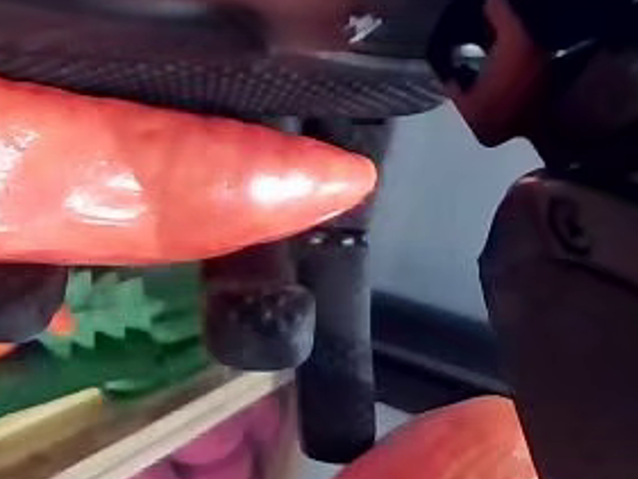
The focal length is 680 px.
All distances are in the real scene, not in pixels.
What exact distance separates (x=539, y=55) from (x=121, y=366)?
399 millimetres

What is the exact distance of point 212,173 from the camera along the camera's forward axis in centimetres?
8.2

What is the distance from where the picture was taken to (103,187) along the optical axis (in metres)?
0.08

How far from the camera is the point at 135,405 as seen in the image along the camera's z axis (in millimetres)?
448

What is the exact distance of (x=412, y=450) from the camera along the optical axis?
0.11 m

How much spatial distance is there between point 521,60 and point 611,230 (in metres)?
0.02

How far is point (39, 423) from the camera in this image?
1.232ft

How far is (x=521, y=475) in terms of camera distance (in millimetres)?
102

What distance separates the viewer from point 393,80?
0.246 feet

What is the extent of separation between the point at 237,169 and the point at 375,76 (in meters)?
0.02

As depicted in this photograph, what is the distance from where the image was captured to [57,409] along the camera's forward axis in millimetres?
385

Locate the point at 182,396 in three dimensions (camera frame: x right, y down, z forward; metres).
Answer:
(-0.100, 0.115, 0.481)

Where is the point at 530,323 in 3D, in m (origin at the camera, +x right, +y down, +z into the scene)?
(0.020, 0.008, 0.067)

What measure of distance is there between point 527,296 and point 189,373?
0.46 meters

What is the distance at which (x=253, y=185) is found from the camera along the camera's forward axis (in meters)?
0.08

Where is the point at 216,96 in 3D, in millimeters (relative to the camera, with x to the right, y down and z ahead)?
(-12, -17, 79)
